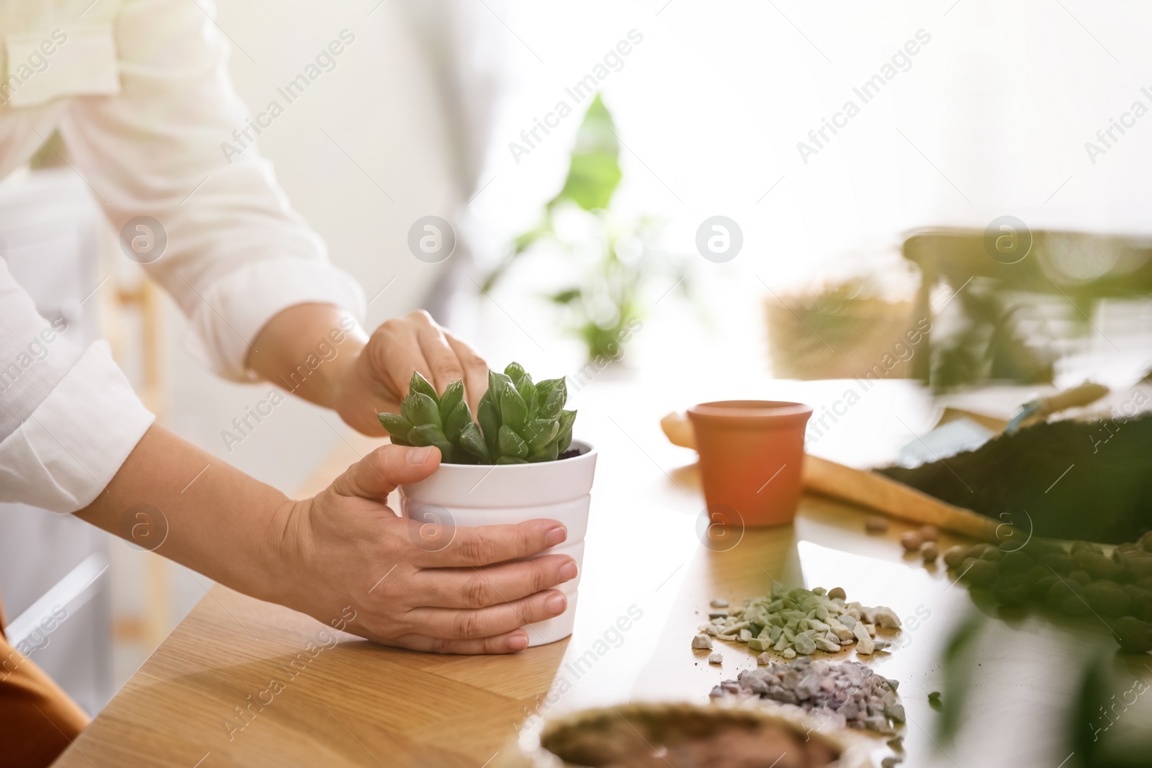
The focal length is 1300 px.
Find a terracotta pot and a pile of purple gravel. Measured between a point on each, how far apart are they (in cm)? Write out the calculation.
Terracotta pot: pixel (750, 458), depth ~ 86.7 cm
Pile of purple gravel: pixel (824, 692), depth ~ 60.7 cm
Offset across the image ~ 9.4 cm
Depth offset = 86.7 - 60.7 = 26.0 cm
Straight-line distance = sqrt(offset across the image**2 + depth offset**2) = sqrt(9.4**2 + 26.0**2) = 27.6 cm
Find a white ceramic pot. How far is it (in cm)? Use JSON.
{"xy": [515, 507], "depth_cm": 69.2}
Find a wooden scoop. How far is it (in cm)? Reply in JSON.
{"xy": [865, 489], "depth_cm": 90.7}
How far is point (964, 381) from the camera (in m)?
0.36
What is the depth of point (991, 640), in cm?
37.2
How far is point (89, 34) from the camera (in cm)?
106.4
